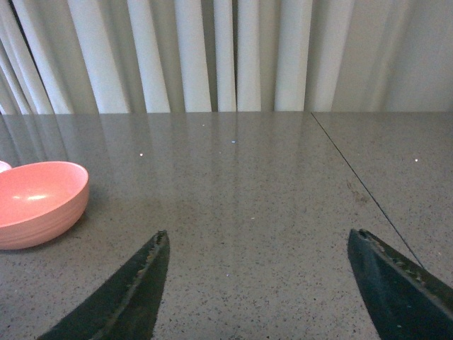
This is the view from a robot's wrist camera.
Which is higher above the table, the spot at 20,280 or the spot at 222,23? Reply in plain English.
The spot at 222,23 is higher.
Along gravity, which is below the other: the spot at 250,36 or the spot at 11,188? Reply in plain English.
The spot at 11,188 is lower.
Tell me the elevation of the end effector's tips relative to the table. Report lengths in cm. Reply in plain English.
The drop is 16.3 centimeters.
